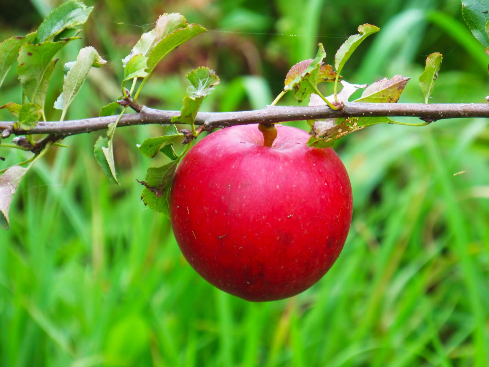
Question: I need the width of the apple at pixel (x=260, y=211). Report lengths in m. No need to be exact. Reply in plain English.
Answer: A gripper closing on the apple at pixel (x=260, y=211) needs an opening of about 0.07 meters.

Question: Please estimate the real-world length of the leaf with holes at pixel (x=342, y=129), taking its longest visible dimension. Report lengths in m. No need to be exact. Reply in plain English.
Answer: The true length of the leaf with holes at pixel (x=342, y=129), not its pixel size, is 0.03 meters.

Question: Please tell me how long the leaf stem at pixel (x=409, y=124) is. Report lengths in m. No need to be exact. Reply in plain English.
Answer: In the real world, the longest dimension of the leaf stem at pixel (x=409, y=124) is about 0.02 meters.

